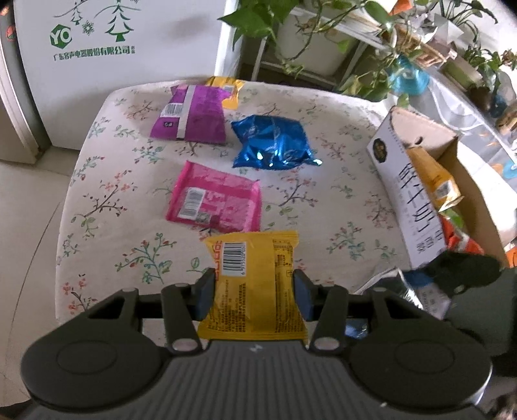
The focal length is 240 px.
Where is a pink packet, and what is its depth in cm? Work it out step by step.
Pixel: (209, 197)
Endpoints: (174, 189), (260, 213)
Apparent size = √((260 - 174)² + (213 - 189)²) = 89 px
Real size ≈ 8.6 cm
Distance from the camera = focal length × real size / apparent size = 240 × 8.6 / 89 = 23.2 cm
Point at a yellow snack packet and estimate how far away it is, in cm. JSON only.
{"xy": [254, 305], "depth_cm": 12.7}
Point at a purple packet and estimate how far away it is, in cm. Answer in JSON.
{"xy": [193, 115], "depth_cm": 26.9}
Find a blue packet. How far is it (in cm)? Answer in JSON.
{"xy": [273, 142], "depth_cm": 22.7}
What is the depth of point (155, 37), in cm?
28.5
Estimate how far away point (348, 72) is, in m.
0.53
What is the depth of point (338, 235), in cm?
24.6
